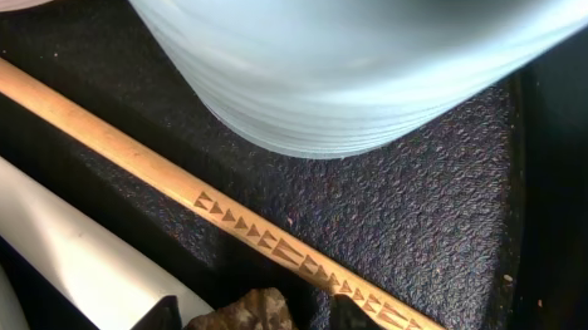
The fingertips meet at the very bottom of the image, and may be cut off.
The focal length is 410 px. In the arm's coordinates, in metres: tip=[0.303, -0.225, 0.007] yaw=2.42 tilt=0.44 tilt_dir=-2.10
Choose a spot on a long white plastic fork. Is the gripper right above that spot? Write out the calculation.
Long white plastic fork: pixel (21, 235)
Where the gripper would land: (255, 317)
Error right in the picture: about -0.062 m
Error up in the picture: about 0.017 m
Picture right, in the arm's axes = (cos(yaw), sin(yaw)) = (cos(2.42), sin(2.42)) = (-0.751, 0.661)
Picture up, in the arm's axes = (-sin(yaw), cos(yaw)) = (-0.661, -0.751)
Move = error right * picture right + error up * picture up = -0.062 * (-0.751, 0.661) + 0.017 * (-0.661, -0.751) = (0.035, -0.054) m
New position = tip + move = (0.303, -0.225) + (0.035, -0.054) = (0.338, -0.279) m
Distance to move = sqrt(0.035^2 + (-0.054)^2) = 0.064 m
Lined up (within 0.02 m)? 0.064 >= 0.02, so no
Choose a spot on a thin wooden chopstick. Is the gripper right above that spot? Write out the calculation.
Thin wooden chopstick: pixel (233, 217)
Where the gripper would land: (255, 317)
Error right in the picture: about -0.006 m
Error up in the picture: about 0.022 m
Picture right, in the arm's axes = (cos(yaw), sin(yaw)) = (cos(2.42), sin(2.42)) = (-0.751, 0.661)
Picture up, in the arm's axes = (-sin(yaw), cos(yaw)) = (-0.661, -0.751)
Move = error right * picture right + error up * picture up = -0.006 * (-0.751, 0.661) + 0.022 * (-0.661, -0.751) = (-0.010, -0.020) m
New position = tip + move = (0.303, -0.225) + (-0.010, -0.020) = (0.293, -0.245) m
Distance to move = sqrt((-0.010)^2 + (-0.020)^2) = 0.022 m
Lined up (within 0.02 m)? 0.022 >= 0.02, so no
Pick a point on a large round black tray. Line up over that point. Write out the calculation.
Large round black tray: pixel (447, 185)
Where the gripper would land: (255, 317)
Error right in the picture: about 0.047 m
Error up in the picture: about 0.031 m
Picture right, in the arm's axes = (cos(yaw), sin(yaw)) = (cos(2.42), sin(2.42)) = (-0.751, 0.661)
Picture up, in the arm's axes = (-sin(yaw), cos(yaw)) = (-0.661, -0.751)
Move = error right * picture right + error up * picture up = 0.047 * (-0.751, 0.661) + 0.031 * (-0.661, -0.751) = (-0.056, 0.008) m
New position = tip + move = (0.303, -0.225) + (-0.056, 0.008) = (0.247, -0.217) m
Distance to move = sqrt((-0.056)^2 + 0.008^2) = 0.057 m
Lined up already (within 0.02 m)? 0.057 >= 0.02, so no
